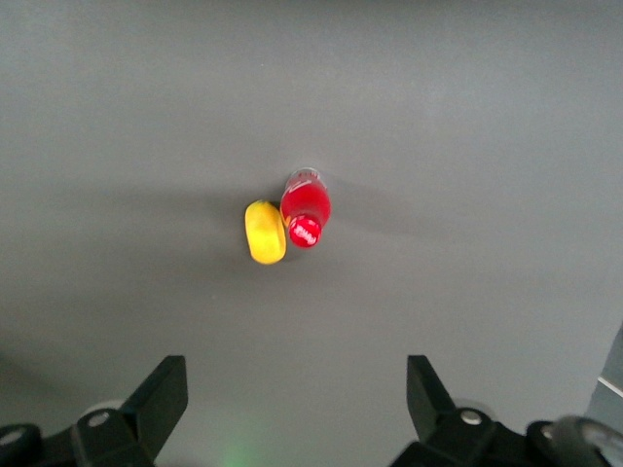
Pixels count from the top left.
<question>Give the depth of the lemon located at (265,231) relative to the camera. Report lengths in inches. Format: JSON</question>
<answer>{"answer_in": 17.7}</answer>
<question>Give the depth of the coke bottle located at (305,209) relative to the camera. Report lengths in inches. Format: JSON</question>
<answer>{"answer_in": 13.0}</answer>
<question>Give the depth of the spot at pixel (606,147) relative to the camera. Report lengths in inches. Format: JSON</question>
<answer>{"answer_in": 18.6}</answer>
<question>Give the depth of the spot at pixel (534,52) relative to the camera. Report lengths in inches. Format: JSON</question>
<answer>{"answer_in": 17.2}</answer>
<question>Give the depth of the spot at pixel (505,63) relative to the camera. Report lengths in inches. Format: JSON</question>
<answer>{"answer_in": 17.3}</answer>
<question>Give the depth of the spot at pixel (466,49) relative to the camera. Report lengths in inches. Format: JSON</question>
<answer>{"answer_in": 17.1}</answer>
